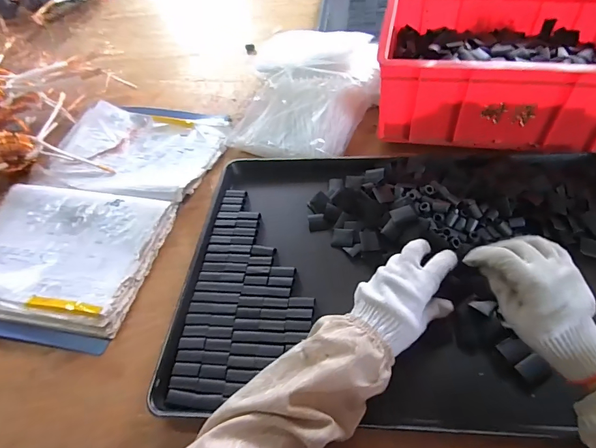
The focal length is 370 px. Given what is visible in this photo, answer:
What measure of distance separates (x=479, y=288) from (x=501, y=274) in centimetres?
9.2

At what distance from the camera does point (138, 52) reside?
1045 mm

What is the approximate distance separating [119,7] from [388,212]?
115.8cm

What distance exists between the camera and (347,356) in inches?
13.08

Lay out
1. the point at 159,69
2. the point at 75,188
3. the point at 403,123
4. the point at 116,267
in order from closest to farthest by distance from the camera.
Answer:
the point at 116,267 → the point at 403,123 → the point at 75,188 → the point at 159,69

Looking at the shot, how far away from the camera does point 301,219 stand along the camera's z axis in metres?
0.573

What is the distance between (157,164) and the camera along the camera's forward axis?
0.704m

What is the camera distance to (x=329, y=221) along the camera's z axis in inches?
21.62

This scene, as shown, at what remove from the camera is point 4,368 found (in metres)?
0.497

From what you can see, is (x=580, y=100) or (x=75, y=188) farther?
(x=75, y=188)

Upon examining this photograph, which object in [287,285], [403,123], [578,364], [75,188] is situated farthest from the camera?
[75,188]

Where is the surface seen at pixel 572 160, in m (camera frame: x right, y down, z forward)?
(0.397, -0.090, 0.509)

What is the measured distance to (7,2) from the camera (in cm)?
114.6

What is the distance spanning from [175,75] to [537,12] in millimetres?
777

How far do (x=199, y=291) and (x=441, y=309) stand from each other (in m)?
0.307

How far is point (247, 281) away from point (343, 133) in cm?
31.7

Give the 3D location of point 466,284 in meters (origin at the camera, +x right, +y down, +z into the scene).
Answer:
(0.204, 0.073, 0.434)

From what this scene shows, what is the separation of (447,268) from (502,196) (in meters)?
0.157

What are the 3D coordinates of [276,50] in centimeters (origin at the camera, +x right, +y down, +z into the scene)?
(-4.6, -40.5, 89.3)

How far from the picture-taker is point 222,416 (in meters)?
0.331

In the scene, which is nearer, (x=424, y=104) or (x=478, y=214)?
(x=478, y=214)

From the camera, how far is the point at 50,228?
2.033 feet
